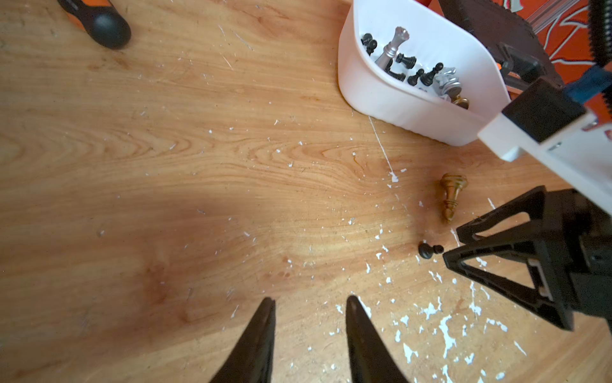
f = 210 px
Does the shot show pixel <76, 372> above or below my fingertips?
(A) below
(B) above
A
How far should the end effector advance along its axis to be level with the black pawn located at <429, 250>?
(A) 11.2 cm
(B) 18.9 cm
A
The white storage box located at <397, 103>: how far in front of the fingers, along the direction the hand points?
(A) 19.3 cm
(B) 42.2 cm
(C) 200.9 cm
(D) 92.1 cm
A
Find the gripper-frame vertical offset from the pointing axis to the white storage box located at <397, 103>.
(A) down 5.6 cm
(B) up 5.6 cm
B
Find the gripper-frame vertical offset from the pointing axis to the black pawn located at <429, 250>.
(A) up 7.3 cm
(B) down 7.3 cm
B
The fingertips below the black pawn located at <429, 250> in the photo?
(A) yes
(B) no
A
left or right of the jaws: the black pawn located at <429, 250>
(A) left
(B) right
B
